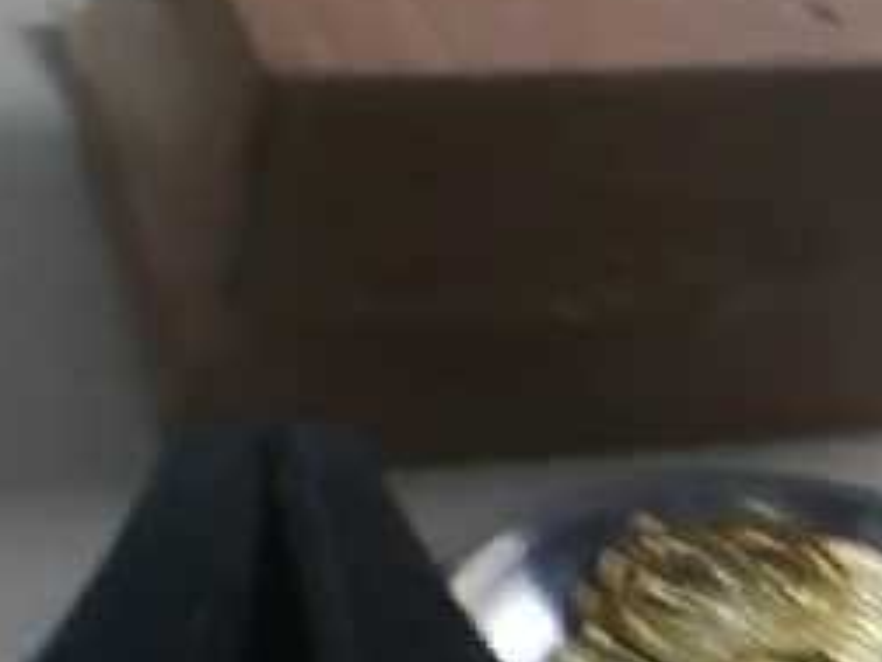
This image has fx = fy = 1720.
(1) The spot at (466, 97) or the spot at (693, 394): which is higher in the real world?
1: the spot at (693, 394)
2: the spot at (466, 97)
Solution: 2
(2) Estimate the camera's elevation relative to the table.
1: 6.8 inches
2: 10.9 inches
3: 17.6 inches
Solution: 2
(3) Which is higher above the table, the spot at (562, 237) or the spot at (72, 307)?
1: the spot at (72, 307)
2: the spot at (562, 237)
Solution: 2
